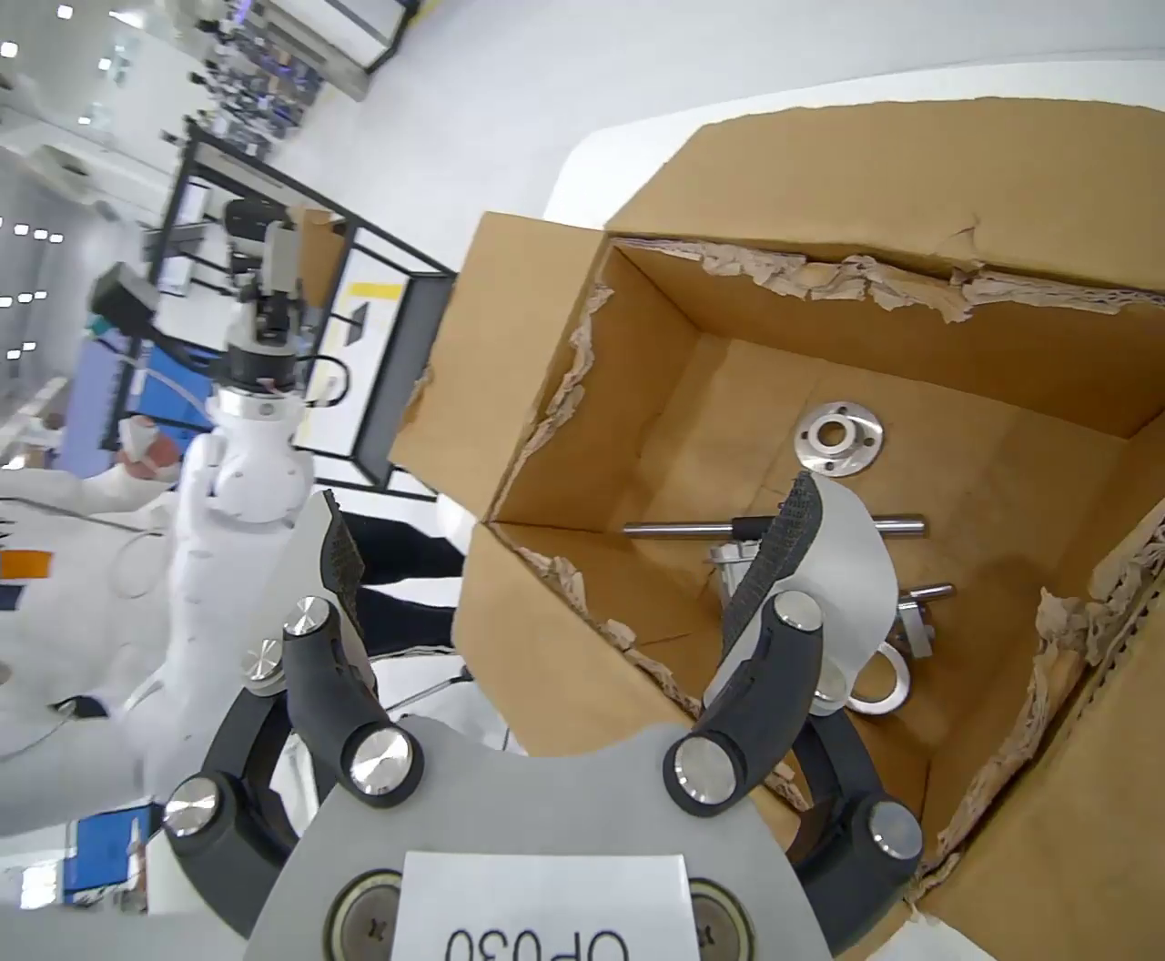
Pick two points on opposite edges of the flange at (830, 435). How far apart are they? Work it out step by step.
Actual size: about 5.9 cm
Endpoints: (799, 424), (879, 454)
Size in pixels = sqrt((879 - 799)^2 + (454 - 424)^2) = 85 px
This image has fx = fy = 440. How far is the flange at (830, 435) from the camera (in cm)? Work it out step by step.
Depth = focal length * actual size / size in pixels = 440 * 5.9 / 85 = 30.5 cm
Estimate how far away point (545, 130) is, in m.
1.812
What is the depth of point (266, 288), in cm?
32.8
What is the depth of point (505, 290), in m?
0.339
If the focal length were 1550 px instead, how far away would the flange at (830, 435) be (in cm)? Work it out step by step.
Depth = focal length * actual size / size in pixels = 1550 * 5.9 / 85 = 107.6 cm
